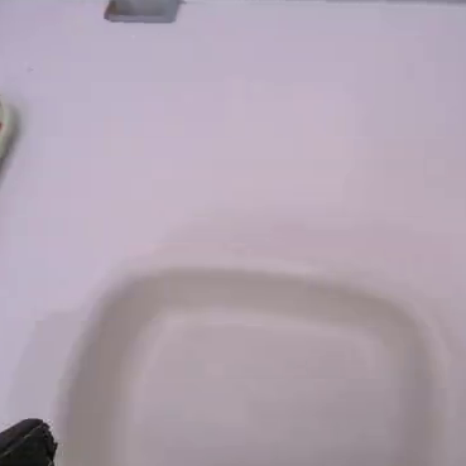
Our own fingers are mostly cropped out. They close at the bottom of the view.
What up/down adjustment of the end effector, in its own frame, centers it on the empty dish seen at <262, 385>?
10.9 cm down
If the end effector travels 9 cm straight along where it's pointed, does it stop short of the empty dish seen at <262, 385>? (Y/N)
Y
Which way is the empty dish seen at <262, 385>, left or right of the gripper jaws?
left
